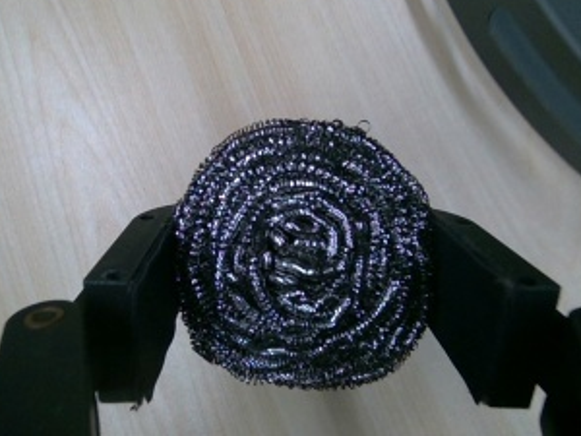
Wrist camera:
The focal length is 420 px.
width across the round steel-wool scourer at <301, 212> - 45 millimetres
